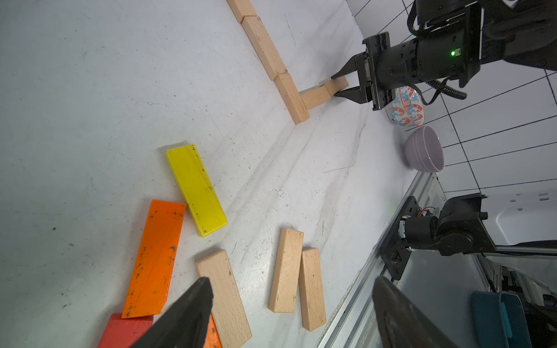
Question: Relative to the gripper's current aim, how far over and up or down is the red block @ (124, 332)? No need to be exact. Tell me briefly.
Answer: 126 mm left and 81 mm down.

Question: How far to go forward till I'm level with the red block @ (124, 332)? No need to be exact. Tell me briefly.
Answer: Approximately 21 mm.

